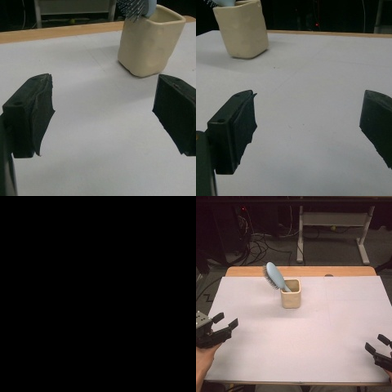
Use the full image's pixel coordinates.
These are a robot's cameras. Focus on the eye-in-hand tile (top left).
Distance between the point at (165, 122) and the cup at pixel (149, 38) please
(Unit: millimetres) Approx. 215 mm
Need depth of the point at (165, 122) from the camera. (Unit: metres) Approx. 0.10 m
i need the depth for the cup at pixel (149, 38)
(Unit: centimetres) Approx. 28 cm
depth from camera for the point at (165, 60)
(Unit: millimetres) Approx. 334 mm
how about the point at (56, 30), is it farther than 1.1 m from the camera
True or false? False
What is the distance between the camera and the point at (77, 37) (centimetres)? Approx. 43 cm
